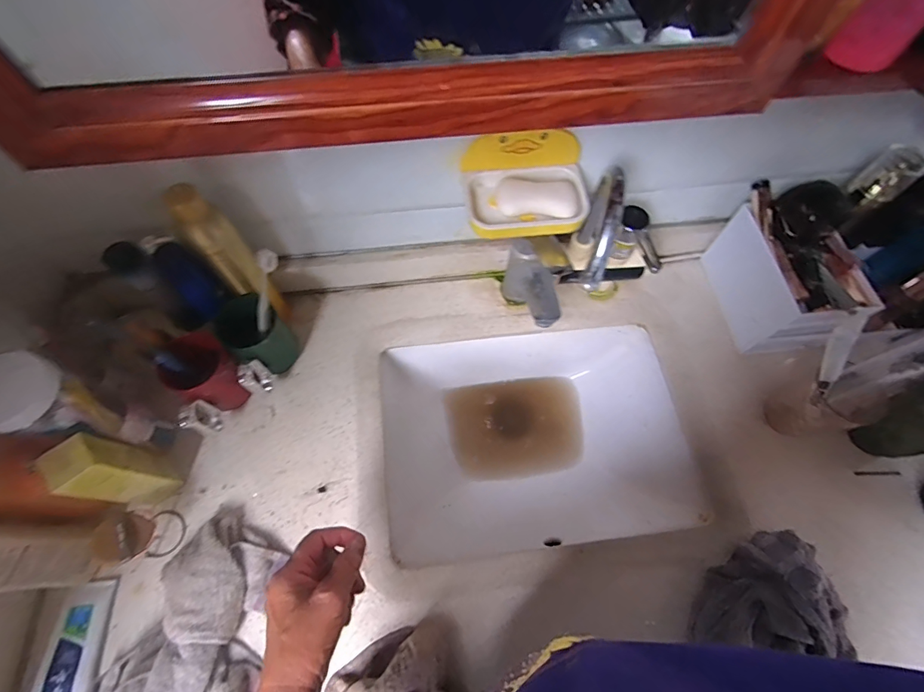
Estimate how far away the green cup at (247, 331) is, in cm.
55.7
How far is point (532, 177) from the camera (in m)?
0.44
